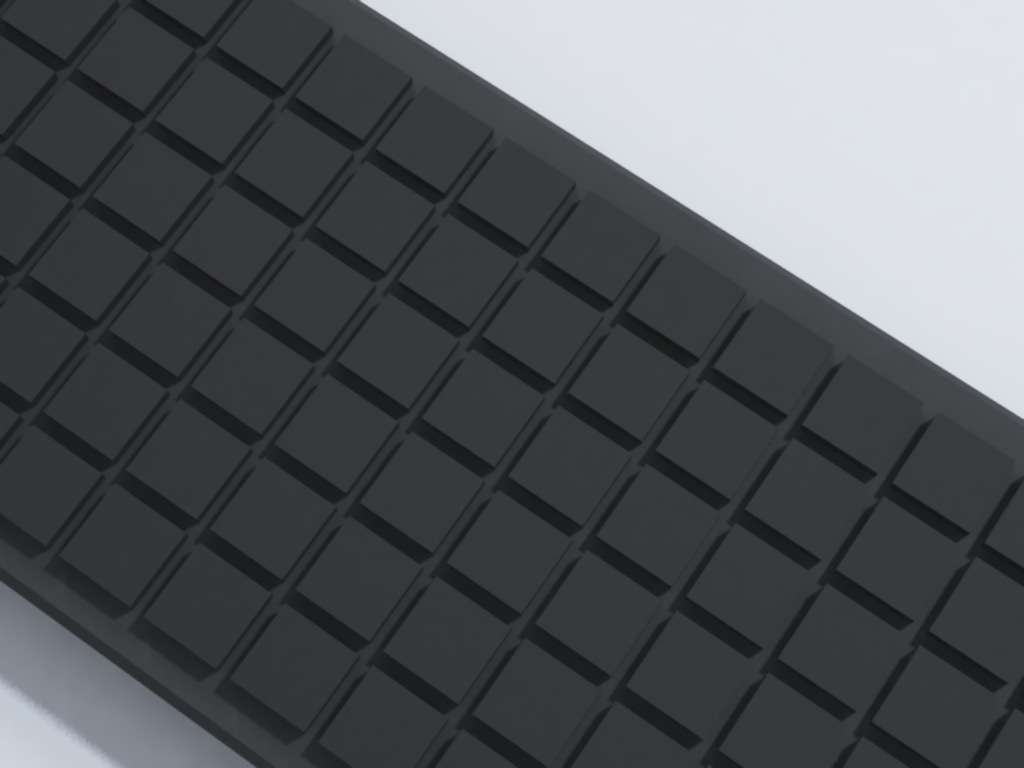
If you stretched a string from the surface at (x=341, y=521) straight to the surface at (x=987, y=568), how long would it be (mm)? 114 mm
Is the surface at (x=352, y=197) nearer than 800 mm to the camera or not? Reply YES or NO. YES
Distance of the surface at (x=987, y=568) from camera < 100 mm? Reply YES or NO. NO
